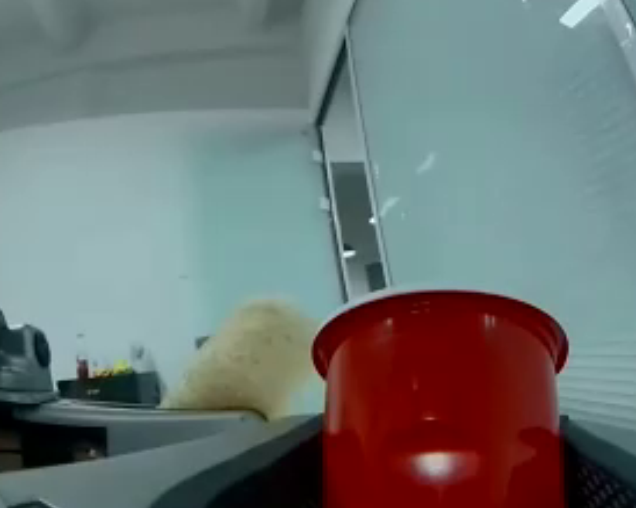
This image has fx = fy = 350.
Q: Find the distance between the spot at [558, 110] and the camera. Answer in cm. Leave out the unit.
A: 45.6
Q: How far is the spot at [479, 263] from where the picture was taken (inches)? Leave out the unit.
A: 29.1
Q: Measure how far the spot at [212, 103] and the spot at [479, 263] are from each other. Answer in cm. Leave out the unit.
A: 225.6
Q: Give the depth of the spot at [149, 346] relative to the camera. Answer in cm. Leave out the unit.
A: 198.6
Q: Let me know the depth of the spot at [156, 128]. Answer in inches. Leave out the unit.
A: 89.4
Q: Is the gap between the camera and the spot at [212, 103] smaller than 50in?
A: No.
